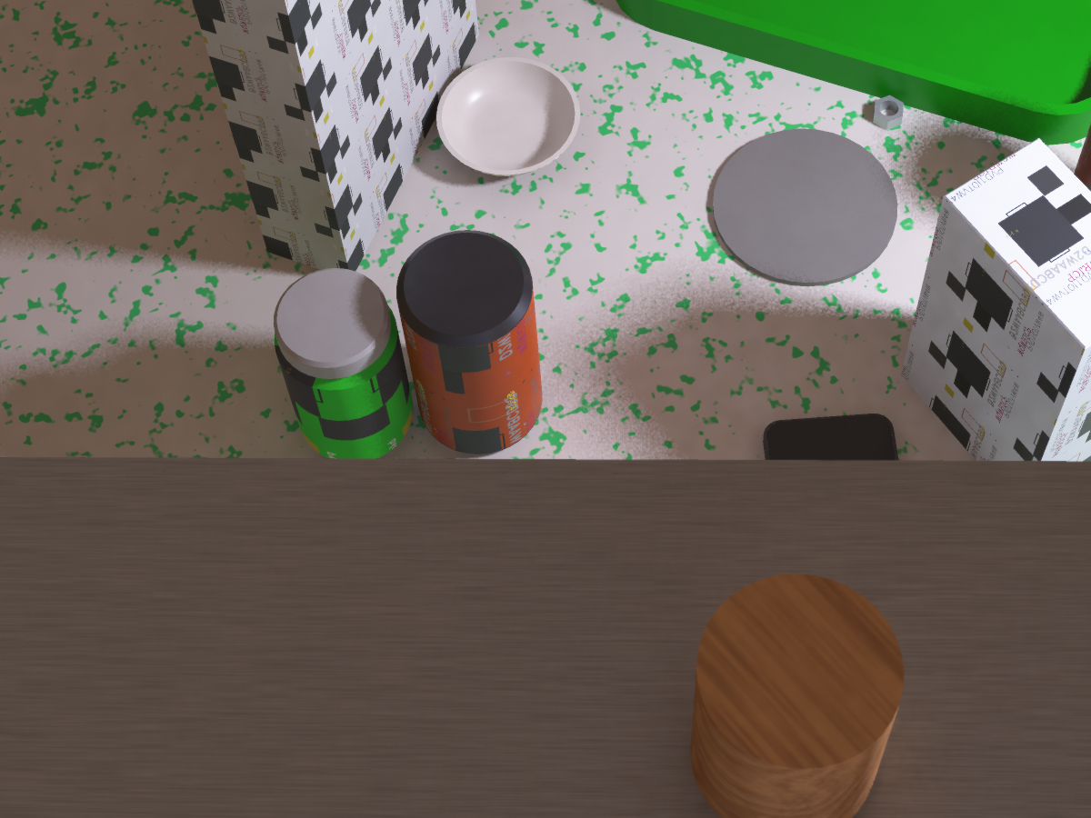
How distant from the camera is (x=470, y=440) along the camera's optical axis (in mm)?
1055

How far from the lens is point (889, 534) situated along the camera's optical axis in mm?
514

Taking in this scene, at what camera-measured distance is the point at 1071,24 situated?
1186 millimetres

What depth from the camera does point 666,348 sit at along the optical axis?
109.9 centimetres

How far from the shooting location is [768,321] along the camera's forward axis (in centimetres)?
110.5

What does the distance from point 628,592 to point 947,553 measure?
0.081m

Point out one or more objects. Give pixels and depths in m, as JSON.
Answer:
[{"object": "bowl", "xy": [508, 116], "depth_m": 1.170}, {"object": "cylinder", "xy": [793, 700], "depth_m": 0.435}]

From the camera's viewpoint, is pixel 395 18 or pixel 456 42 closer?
pixel 395 18

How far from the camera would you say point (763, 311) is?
1.108 m

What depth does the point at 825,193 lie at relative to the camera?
1137 millimetres

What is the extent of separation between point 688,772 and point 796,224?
676 mm

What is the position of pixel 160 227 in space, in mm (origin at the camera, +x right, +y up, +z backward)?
(-217, 102, -1148)

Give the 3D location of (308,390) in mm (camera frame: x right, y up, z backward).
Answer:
(-116, 9, -1003)

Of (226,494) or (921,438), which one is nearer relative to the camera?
(226,494)

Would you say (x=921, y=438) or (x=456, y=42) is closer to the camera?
(x=921, y=438)

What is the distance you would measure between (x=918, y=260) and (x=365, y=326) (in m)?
0.322

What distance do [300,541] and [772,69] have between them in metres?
0.728

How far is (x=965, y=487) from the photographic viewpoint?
0.519m
